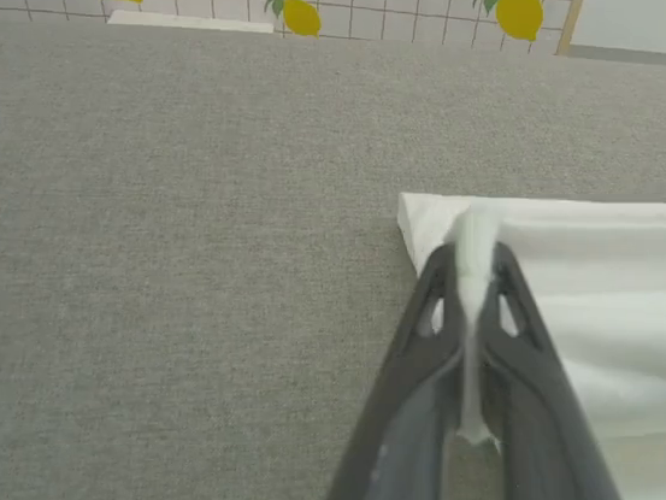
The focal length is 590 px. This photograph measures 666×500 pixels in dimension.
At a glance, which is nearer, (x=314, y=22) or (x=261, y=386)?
(x=261, y=386)

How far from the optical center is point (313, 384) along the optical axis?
20.9 centimetres

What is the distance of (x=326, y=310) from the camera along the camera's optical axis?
23.0 cm

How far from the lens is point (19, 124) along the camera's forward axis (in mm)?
310

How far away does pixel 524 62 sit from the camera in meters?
0.410

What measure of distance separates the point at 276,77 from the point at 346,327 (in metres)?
0.191

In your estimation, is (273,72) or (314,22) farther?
(314,22)

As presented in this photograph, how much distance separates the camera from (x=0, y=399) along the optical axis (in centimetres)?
20.6

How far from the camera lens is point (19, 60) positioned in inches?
14.11

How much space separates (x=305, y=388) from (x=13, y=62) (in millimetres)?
268

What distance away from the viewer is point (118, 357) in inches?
8.53

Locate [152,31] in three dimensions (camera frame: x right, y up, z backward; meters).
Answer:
(-0.114, 0.141, -0.399)

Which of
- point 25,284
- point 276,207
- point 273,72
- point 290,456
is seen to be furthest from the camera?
point 273,72

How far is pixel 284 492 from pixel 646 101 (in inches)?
13.50

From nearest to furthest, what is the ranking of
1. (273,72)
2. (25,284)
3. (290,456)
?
1. (290,456)
2. (25,284)
3. (273,72)

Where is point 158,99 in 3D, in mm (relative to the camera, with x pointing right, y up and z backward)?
(-91, 80, -330)

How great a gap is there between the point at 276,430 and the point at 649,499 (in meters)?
0.123

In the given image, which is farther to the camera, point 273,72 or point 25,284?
point 273,72

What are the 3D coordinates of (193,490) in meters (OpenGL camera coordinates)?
(-0.040, -0.071, -0.187)

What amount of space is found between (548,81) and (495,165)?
12.9cm

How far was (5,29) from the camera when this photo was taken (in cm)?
39.0

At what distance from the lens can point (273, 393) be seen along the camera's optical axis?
0.207 metres

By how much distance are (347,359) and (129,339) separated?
0.246ft
